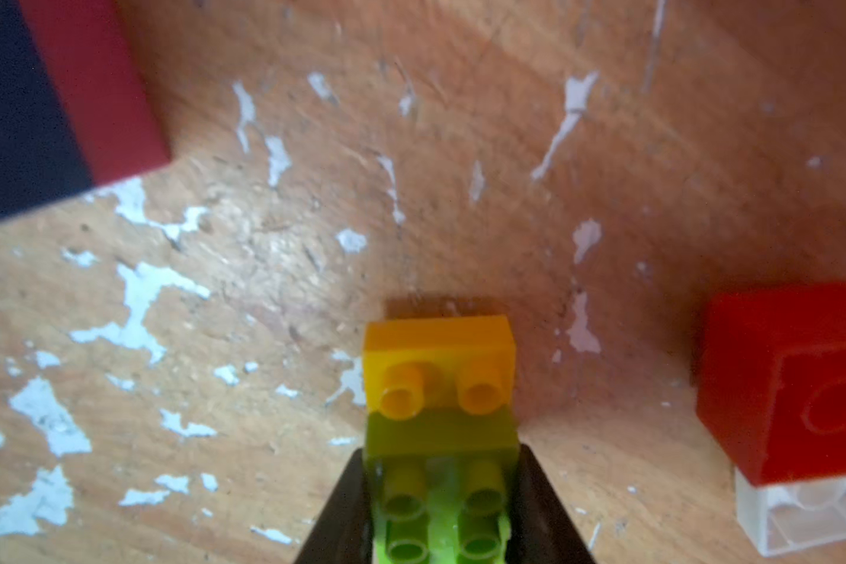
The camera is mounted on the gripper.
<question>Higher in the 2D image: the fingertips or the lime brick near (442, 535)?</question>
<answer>the fingertips</answer>
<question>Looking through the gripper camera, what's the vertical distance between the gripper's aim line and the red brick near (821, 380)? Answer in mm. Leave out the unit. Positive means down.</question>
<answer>-32</answer>
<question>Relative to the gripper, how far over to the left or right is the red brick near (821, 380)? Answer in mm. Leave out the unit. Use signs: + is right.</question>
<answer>72</answer>
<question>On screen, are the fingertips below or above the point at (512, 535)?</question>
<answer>above</answer>
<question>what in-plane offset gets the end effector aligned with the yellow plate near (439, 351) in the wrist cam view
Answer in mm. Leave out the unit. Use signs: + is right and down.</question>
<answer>(-1, -32)</answer>
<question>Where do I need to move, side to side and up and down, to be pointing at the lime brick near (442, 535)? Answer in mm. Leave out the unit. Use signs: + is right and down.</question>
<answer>(0, 6)</answer>
